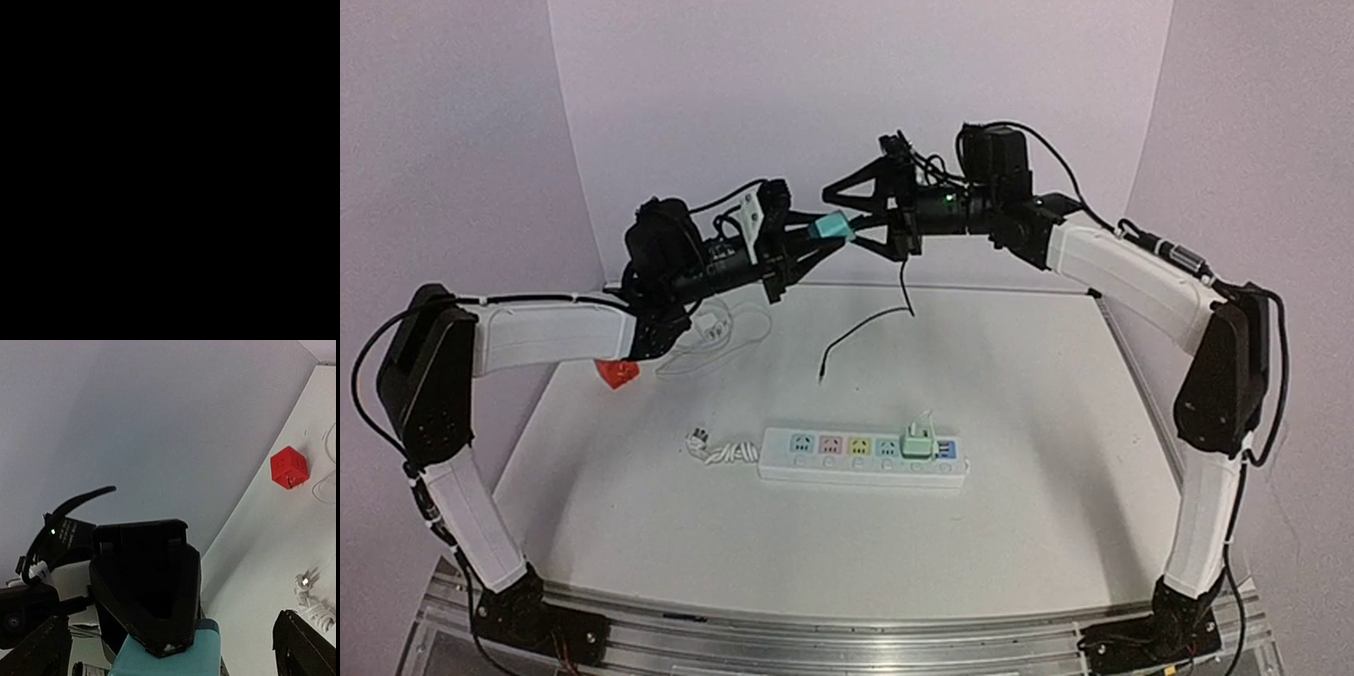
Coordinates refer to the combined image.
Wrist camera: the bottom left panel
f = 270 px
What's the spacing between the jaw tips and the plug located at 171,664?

My estimate: 12mm.

